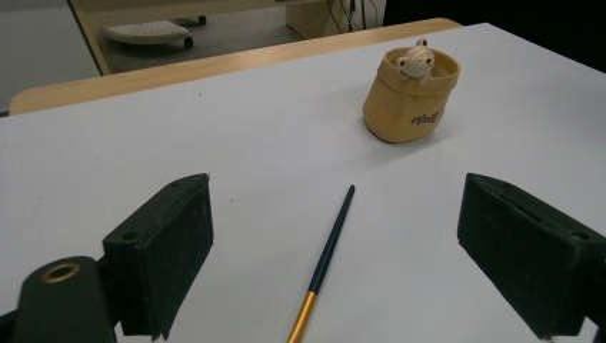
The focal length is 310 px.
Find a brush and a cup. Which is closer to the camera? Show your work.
Brush: pixel (325, 259), depth ~ 22.9 cm
Cup: pixel (410, 93), depth ~ 29.0 cm
Comparison: 22.9 < 29.0
Closer to the camera: brush
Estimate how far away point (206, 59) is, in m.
0.479
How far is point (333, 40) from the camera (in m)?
0.563
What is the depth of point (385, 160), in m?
0.316
